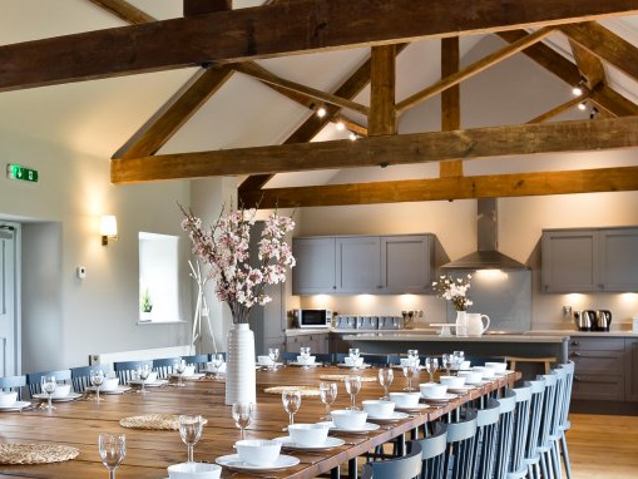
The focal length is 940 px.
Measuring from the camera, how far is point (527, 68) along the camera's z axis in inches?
452

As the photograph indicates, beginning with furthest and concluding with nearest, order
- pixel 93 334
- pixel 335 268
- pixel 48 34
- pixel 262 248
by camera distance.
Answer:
pixel 335 268 > pixel 93 334 > pixel 48 34 > pixel 262 248

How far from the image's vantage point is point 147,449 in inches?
119

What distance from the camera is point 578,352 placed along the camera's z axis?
10.6 metres

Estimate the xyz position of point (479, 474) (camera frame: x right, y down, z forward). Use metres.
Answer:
(0.63, 0.93, 3.79)

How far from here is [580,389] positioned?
34.6 feet

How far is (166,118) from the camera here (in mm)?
8889

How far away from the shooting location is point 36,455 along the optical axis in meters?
2.83

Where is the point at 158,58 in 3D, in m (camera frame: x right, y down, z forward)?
(-0.84, -0.94, 4.93)

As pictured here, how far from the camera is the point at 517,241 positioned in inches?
461

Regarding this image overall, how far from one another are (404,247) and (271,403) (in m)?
7.57

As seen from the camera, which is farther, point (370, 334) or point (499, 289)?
point (499, 289)

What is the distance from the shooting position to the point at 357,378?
5379mm

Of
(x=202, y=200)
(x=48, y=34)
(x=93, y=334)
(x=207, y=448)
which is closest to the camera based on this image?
(x=207, y=448)

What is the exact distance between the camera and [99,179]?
849 cm

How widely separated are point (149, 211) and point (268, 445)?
6831mm

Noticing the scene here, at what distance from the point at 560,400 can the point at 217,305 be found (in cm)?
526

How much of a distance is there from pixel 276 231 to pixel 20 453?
169cm

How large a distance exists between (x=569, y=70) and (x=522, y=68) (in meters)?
1.39

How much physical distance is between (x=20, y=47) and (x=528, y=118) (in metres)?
7.50

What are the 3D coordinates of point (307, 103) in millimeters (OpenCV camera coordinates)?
(-151, -1523, 10829)

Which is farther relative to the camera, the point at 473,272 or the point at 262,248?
the point at 473,272

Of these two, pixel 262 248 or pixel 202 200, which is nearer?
pixel 262 248
